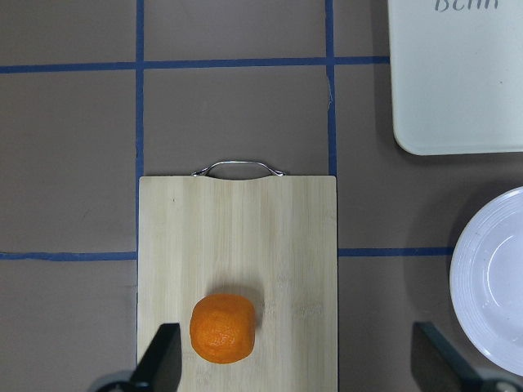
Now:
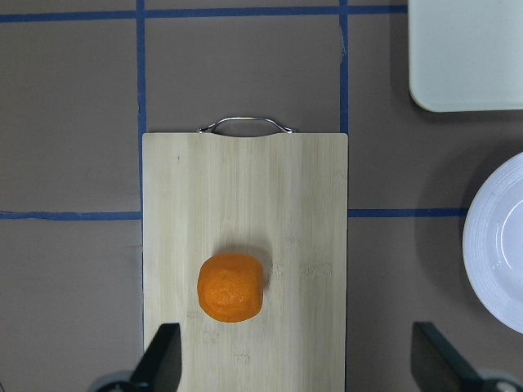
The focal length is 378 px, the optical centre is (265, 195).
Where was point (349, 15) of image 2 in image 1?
[335, 66]
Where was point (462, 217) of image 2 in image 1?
[449, 256]
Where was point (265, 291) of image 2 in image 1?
[257, 332]
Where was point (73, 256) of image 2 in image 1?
[70, 296]
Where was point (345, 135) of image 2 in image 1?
[333, 177]
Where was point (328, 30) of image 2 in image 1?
[315, 79]
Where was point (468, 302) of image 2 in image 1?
[459, 341]
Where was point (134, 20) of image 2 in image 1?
[133, 70]
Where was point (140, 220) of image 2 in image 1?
[135, 261]
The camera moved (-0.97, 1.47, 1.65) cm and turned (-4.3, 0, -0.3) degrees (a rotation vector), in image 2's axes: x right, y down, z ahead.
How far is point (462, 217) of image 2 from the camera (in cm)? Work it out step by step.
Same point in image 1: (449, 256)
Lens distortion: small
Without the rotation = (449, 256) rotated by (4.3, 0, 0.3) degrees = (447, 228)
Disparity in x = 447 - 462 = -15 px
Pixels from centre = 447 - 265 = 182 px
Depth = (focal length · move right - pixels from centre · move ahead) / disparity = (378 · (-0.97) - 182 · 1.65) / (-15) = (-366.66 - 300.3) / (-15) = -666.96 / (-15) = 44.5 cm
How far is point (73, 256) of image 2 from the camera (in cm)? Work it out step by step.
Same point in image 1: (70, 296)
Lens distortion: small
Without the rotation = (70, 296) rotated by (4.3, 0, 0.3) degrees = (73, 265)
Disparity in y = 265 - 256 = 9 px, too small to triangulate
Depth by eye ≈ 46.6 cm
